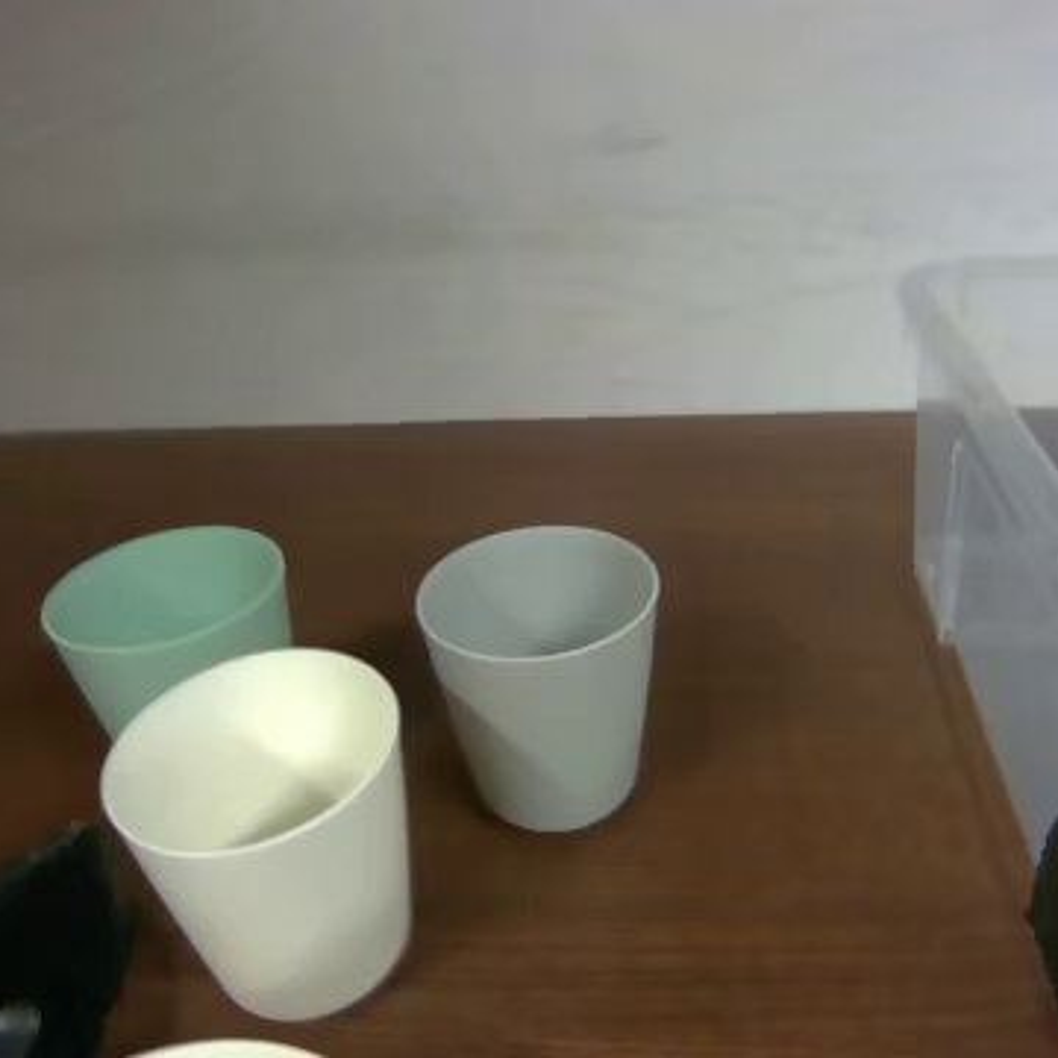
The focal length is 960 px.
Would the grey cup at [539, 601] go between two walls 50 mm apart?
no
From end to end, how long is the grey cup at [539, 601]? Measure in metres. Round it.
0.10 m end to end.
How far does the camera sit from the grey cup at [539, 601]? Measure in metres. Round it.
Somewhere near 0.35 m.
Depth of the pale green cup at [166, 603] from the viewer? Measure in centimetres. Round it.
36 cm or so.
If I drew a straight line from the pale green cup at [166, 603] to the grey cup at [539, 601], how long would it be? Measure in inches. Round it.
6 in or so.
